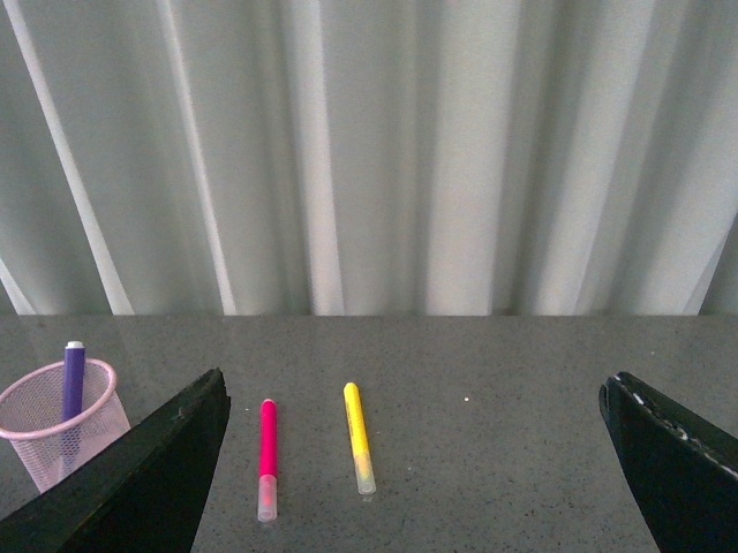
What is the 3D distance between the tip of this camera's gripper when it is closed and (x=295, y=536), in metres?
0.334

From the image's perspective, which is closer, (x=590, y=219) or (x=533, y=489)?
(x=533, y=489)

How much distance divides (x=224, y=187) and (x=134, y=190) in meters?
0.128

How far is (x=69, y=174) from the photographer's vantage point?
53.3 centimetres

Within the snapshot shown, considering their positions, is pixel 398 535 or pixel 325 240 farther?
pixel 325 240

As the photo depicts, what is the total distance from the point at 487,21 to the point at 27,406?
21.76 inches

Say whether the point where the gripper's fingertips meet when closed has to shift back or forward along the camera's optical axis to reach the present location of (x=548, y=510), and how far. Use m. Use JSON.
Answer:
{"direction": "forward", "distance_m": 0.285}

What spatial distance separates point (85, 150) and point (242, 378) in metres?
0.322

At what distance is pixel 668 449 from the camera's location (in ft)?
0.259

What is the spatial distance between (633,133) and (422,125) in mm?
248

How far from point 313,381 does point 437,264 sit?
0.758 feet

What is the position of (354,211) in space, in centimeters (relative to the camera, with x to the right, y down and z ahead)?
(-1.9, -8.9, 57.6)

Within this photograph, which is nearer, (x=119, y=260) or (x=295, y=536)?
(x=295, y=536)

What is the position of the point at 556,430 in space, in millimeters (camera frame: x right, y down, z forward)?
(188, 150, 461)

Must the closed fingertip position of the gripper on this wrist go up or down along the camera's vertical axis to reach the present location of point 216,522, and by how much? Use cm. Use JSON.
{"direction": "down", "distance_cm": 17.9}

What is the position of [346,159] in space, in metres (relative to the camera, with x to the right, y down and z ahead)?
(-0.027, -0.144, 0.537)

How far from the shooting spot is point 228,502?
1.303 feet

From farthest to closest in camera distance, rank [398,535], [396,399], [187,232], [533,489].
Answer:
1. [187,232]
2. [396,399]
3. [533,489]
4. [398,535]

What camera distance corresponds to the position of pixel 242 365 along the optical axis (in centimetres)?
56.4

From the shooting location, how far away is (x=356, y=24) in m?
0.470

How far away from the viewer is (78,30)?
1.589 feet

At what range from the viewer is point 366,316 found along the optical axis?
65.6 centimetres

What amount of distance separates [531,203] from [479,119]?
0.164 metres

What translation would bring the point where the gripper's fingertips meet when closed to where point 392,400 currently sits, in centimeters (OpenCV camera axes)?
(1.7, 10.7, 40.4)

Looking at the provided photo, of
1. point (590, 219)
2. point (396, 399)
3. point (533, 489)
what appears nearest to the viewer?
point (533, 489)

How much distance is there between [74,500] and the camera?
0.207 feet

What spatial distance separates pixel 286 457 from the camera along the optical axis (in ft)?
1.440
